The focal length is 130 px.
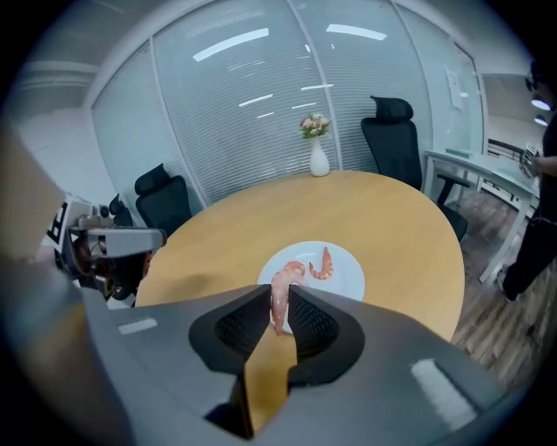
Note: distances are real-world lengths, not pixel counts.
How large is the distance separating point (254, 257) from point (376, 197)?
0.37m

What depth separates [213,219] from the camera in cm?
51.2

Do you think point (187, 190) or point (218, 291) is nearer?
point (218, 291)

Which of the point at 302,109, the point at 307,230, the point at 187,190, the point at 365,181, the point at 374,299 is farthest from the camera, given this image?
the point at 187,190

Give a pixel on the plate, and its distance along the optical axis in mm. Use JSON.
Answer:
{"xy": [347, 276], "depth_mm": 160}

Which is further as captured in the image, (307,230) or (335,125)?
(335,125)

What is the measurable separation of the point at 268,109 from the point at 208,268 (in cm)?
93.1

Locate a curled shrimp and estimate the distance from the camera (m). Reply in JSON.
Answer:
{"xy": [325, 264], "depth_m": 0.190}

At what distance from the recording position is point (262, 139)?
792 millimetres

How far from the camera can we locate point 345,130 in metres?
0.74

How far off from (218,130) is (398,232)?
3.467ft

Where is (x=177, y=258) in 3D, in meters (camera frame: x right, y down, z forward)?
(-0.313, 0.113, 0.330)

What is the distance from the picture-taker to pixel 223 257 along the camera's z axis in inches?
11.23

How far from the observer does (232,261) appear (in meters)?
0.26

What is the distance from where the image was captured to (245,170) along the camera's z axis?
892 mm

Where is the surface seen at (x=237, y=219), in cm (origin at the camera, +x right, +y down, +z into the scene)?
(-15.1, -0.3, 44.5)

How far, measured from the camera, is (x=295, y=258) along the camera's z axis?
8.58 inches

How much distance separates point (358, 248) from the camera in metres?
0.20

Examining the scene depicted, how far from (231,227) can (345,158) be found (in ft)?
2.95
